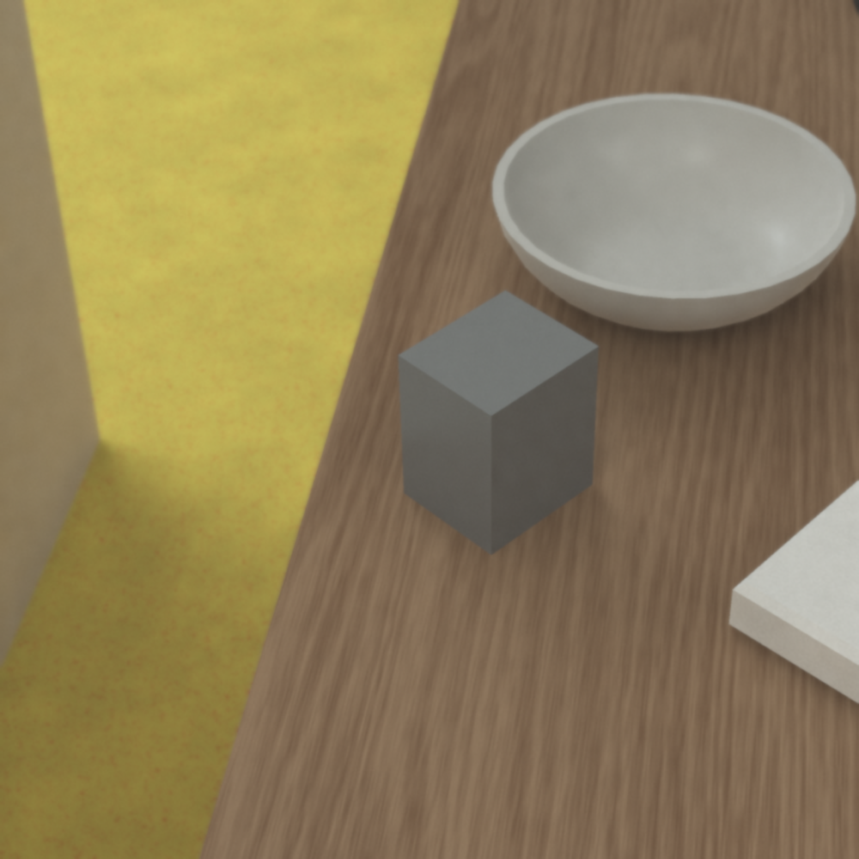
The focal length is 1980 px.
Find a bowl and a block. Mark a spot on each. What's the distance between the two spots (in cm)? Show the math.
Bowl: at (673, 209), depth ~ 56.6 cm
Block: at (498, 420), depth ~ 44.2 cm
Difference across the image ~ 8.1 cm
Depth difference = 56.6 - 44.2 = 12.4 cm
Distance = sqrt(difference across the image**2 + depth difference**2) = sqrt(8.1**2 + 12.4**2) = 14.8 cm
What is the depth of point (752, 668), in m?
0.439
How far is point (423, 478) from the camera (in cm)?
47.4
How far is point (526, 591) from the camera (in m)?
0.458
